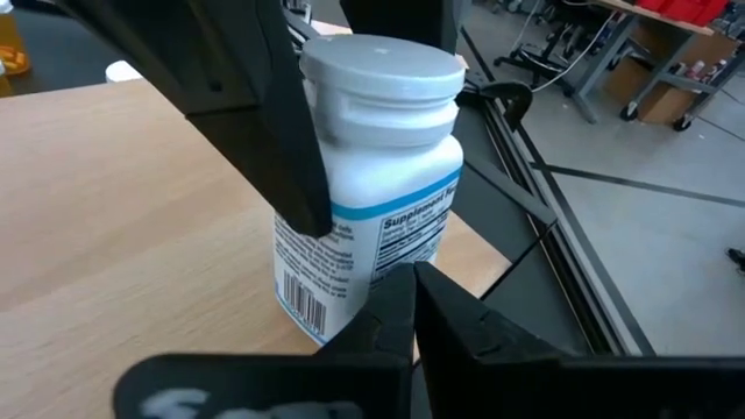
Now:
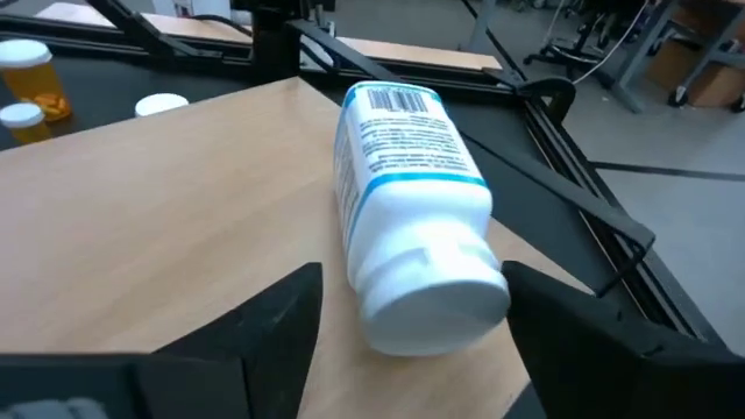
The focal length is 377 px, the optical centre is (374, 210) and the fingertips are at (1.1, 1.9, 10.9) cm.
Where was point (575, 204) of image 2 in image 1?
[522, 207]
